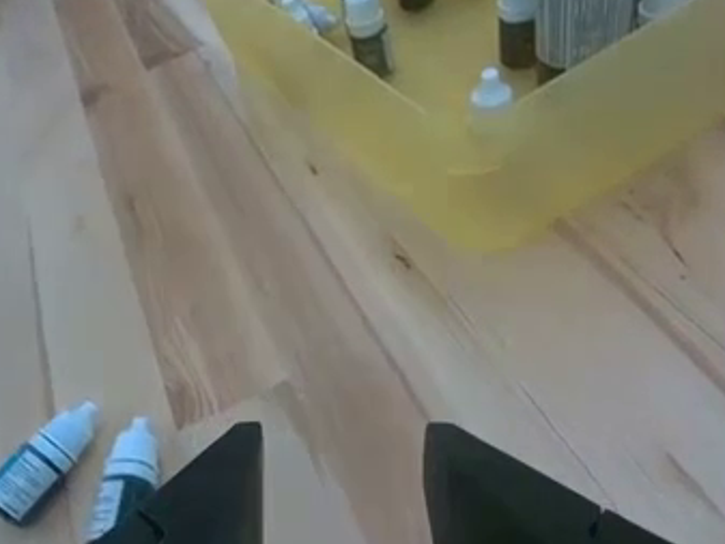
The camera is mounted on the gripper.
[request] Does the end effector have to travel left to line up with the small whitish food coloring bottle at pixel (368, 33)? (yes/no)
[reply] no
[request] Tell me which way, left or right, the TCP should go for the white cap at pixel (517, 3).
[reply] right
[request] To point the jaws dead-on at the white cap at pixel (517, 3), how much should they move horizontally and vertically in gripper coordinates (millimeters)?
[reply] right 90 and up 81
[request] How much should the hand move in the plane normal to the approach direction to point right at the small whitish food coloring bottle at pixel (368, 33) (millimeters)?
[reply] right 31 and up 70
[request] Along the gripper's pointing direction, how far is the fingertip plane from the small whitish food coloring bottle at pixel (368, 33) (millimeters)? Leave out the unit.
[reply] 258
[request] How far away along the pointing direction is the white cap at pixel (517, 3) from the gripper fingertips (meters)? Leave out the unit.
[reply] 0.230
